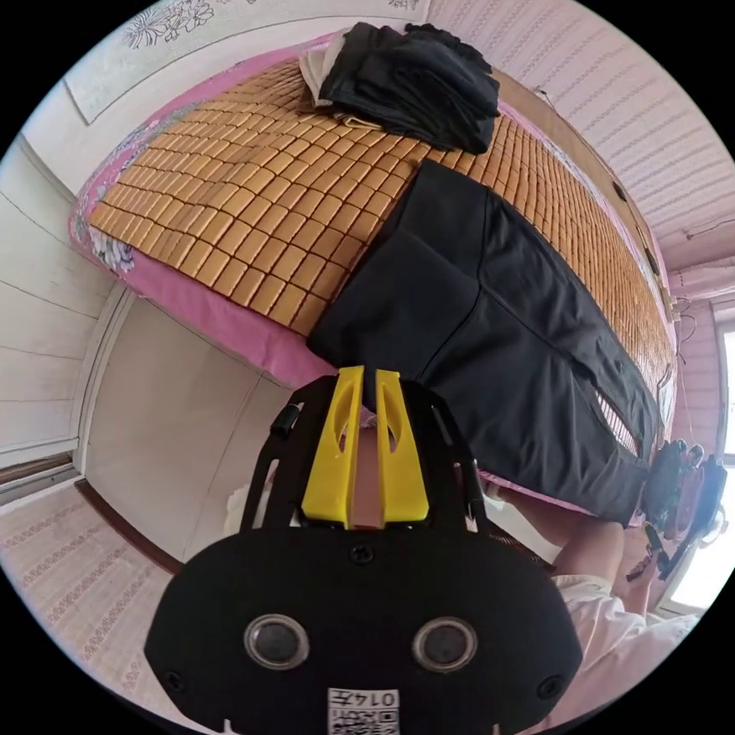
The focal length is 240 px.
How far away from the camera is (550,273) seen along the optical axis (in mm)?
291

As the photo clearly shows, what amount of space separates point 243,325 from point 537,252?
0.44m

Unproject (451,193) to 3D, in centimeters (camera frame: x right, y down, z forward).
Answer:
(12.0, -24.9, 27.0)

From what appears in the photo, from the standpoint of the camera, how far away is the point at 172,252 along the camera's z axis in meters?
0.20

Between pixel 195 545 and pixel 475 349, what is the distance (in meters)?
1.14

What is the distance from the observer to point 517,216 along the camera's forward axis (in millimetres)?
297

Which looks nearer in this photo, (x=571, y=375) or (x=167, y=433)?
(x=571, y=375)

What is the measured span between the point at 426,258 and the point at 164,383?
0.89 m

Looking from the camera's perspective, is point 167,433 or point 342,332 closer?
point 342,332

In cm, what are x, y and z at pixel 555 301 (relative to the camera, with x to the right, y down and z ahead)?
(28.7, -10.1, 28.4)

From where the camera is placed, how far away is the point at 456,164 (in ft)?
0.96

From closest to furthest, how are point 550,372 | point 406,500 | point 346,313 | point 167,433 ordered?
point 406,500 < point 346,313 < point 550,372 < point 167,433

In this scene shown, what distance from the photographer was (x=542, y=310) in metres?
0.28

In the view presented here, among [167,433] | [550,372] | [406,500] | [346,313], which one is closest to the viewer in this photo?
[406,500]

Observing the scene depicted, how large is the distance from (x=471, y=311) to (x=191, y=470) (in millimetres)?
935

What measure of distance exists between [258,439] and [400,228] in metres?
0.72

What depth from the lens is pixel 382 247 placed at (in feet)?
0.77

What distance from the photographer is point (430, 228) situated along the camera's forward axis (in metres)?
0.26

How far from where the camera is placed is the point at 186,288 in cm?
20.9

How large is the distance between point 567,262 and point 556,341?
208mm

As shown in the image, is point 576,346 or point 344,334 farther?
point 576,346

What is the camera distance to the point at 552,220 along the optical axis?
33.9 centimetres

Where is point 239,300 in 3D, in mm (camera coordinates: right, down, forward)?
(-131, -68, 215)
